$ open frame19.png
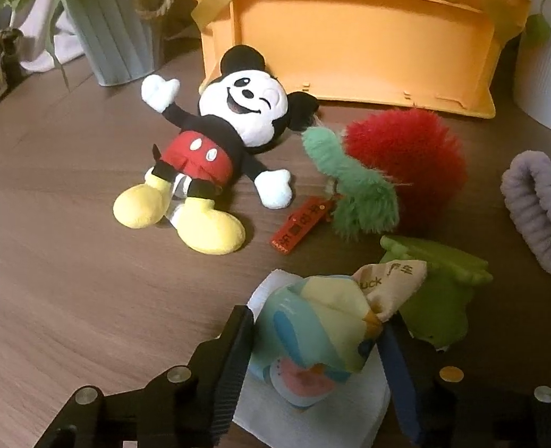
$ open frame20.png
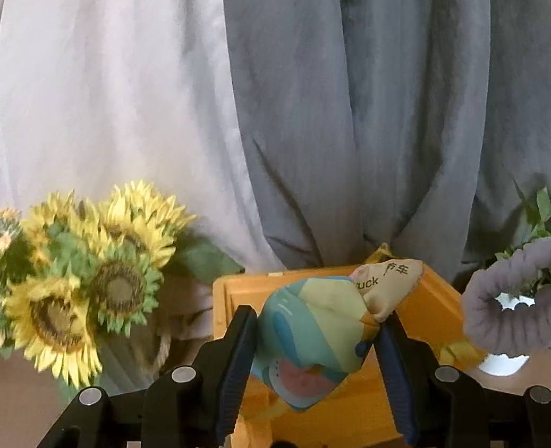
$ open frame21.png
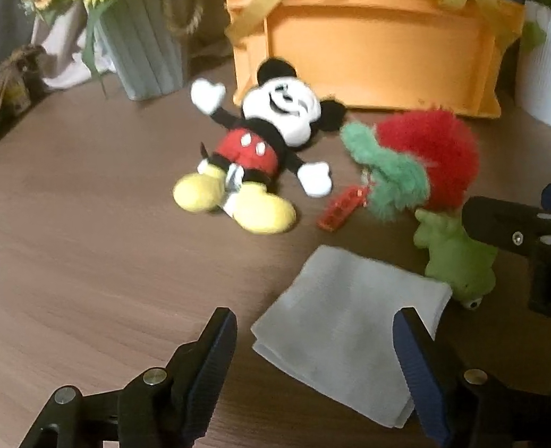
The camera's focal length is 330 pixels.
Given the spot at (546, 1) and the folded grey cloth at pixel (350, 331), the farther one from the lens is the spot at (546, 1).
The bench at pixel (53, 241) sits 21.6 cm from the camera.
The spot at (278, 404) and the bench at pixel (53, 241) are 20.8 cm apart.
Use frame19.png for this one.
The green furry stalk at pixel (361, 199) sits 15.1 cm from the camera.
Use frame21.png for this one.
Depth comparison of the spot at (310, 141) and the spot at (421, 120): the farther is the spot at (310, 141).
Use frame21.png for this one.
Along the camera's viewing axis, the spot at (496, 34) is 21.1 cm out.
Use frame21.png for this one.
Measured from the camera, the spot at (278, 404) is 12.9 cm away.
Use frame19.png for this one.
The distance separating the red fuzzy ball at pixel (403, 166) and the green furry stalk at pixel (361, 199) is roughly 2.8 cm.
